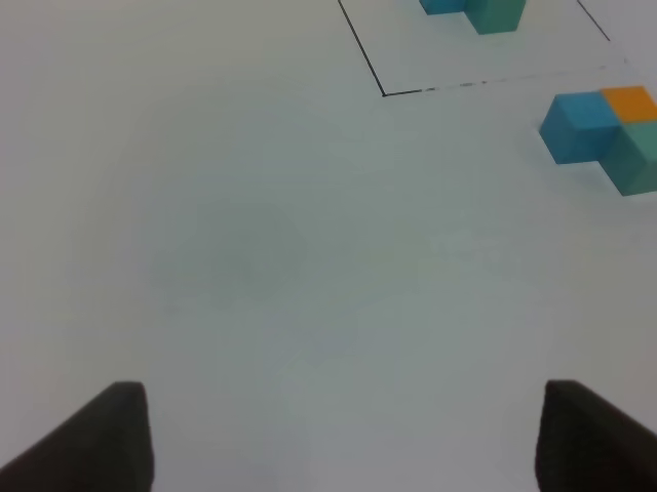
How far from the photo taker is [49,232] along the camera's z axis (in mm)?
413

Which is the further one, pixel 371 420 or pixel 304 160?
pixel 304 160

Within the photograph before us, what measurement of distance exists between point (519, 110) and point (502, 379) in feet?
0.84

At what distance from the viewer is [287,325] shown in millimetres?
384

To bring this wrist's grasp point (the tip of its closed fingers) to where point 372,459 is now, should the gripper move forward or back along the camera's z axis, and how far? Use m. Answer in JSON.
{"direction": "forward", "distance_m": 0.214}

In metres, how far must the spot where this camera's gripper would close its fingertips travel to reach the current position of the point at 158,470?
0.24

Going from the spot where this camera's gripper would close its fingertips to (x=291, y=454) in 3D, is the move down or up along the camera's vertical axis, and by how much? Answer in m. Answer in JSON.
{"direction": "down", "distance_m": 0.080}

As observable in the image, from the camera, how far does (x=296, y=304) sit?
394mm

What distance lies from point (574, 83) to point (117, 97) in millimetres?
391

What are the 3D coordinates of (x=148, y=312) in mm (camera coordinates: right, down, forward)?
(-113, 38, 382)

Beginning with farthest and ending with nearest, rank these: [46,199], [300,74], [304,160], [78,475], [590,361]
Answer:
[300,74], [304,160], [46,199], [590,361], [78,475]

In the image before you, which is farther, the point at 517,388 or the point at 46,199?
the point at 46,199

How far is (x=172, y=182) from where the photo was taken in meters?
0.45

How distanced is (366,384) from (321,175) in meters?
0.17

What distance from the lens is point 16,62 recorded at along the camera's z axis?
52.1cm

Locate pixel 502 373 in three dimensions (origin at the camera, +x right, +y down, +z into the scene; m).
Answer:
(0.101, 0.074, 0.375)

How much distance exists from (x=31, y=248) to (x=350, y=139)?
0.793 feet

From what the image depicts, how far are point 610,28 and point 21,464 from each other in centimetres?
66.1

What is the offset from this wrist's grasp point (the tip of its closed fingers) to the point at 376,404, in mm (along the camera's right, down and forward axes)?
(21, 58, 233)

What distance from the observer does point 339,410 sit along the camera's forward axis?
353 mm

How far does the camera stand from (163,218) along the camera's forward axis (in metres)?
0.43

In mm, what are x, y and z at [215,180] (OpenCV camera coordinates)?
(-87, -50, 454)

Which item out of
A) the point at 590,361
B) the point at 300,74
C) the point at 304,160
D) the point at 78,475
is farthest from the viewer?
the point at 300,74

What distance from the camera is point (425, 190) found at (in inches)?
18.29

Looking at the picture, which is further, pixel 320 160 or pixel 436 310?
pixel 320 160

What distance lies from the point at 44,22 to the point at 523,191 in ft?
1.44

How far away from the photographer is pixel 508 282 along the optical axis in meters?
0.42
